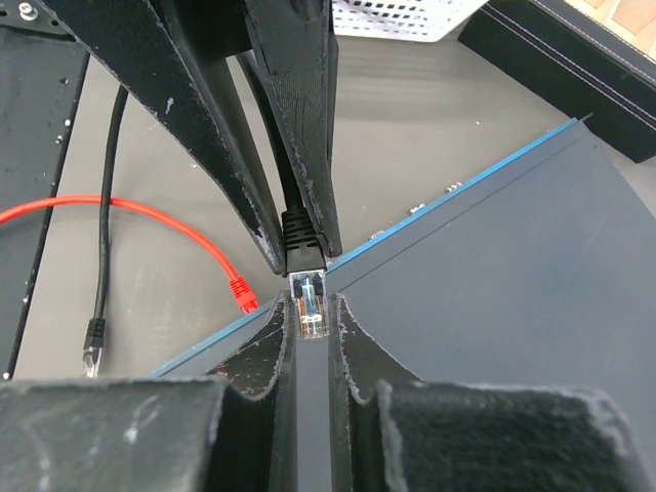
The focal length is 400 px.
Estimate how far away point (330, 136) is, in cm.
11.0
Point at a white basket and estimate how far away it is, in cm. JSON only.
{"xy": [426, 21], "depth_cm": 37.8}
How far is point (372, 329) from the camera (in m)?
0.292
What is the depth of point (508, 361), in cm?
30.7
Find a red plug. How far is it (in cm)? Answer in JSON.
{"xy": [244, 296], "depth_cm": 29.2}
